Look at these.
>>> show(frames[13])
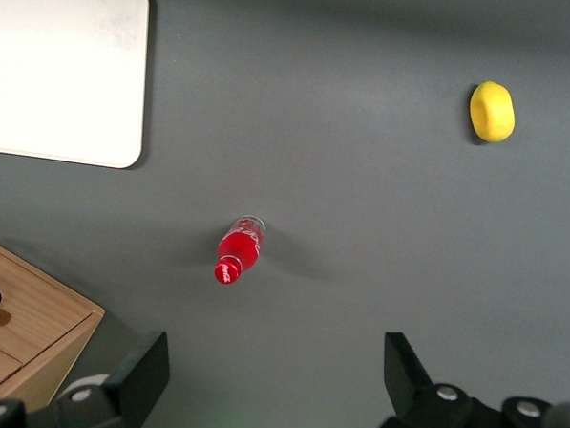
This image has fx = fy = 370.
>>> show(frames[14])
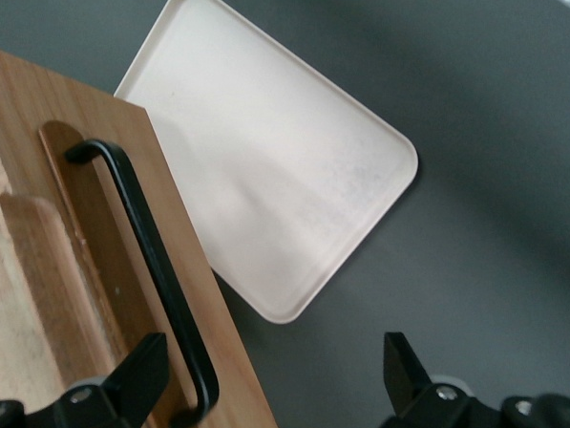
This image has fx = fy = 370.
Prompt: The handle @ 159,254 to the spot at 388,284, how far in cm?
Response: 28.9 cm

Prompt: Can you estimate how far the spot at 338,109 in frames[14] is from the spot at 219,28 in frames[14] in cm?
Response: 18.9 cm

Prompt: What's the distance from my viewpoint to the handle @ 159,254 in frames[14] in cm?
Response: 20.4 cm

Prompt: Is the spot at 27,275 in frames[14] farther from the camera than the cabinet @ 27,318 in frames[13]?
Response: no

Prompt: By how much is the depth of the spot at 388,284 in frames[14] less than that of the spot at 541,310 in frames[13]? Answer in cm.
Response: 18.8 cm

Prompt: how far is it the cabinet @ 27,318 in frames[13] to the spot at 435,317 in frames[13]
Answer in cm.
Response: 62.0 cm

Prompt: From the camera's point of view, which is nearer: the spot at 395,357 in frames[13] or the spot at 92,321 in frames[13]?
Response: the spot at 395,357 in frames[13]

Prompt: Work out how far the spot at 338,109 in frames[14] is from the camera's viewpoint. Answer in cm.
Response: 42.2 cm

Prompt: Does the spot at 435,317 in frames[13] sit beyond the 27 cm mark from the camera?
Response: yes

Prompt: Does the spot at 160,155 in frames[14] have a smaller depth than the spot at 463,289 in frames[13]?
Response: yes

